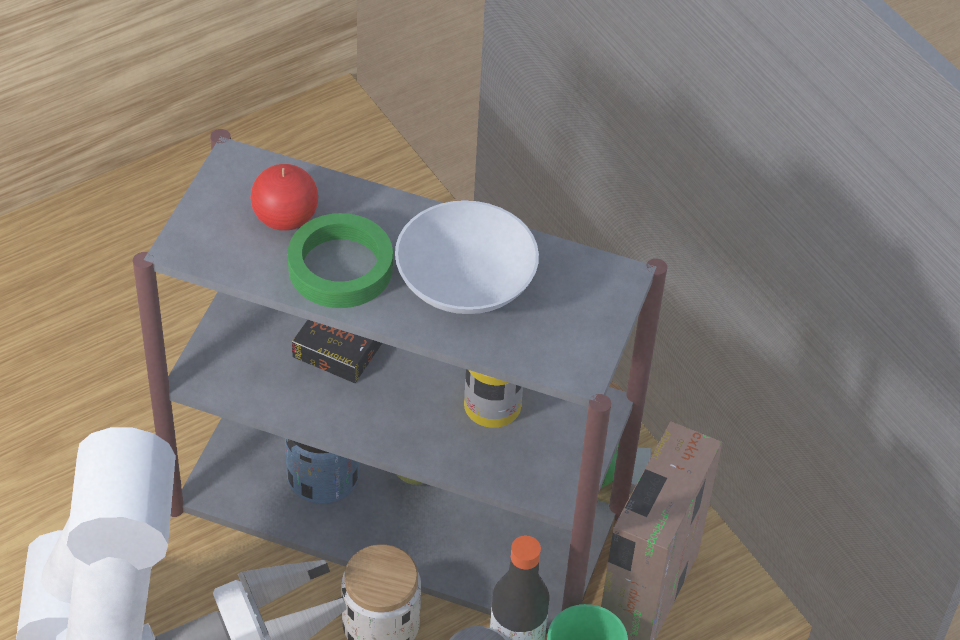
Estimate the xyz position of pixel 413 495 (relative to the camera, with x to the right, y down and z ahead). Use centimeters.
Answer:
(-7.7, 20.4, 247.6)

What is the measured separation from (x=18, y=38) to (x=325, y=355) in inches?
23.34

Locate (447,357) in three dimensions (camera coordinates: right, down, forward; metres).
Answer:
(-0.031, 0.036, 2.066)

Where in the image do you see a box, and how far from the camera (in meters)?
[660, 531], 2.210 meters

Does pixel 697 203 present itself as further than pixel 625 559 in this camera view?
Yes

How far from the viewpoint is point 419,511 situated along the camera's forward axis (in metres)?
2.463

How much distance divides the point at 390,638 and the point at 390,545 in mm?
101

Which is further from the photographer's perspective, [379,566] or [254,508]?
[254,508]

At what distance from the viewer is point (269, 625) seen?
7.205 ft

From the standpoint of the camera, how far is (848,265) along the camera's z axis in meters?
2.472

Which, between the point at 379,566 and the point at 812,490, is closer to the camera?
the point at 379,566

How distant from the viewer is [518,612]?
7.301 ft

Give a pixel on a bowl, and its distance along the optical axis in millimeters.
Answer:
(466, 256), 2138 millimeters

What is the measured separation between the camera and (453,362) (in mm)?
2069

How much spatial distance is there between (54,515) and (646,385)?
0.706 meters

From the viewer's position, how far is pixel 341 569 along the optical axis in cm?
242.4

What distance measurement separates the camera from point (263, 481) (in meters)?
2.480

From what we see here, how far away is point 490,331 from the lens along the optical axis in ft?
6.837

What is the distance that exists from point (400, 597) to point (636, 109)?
797 mm
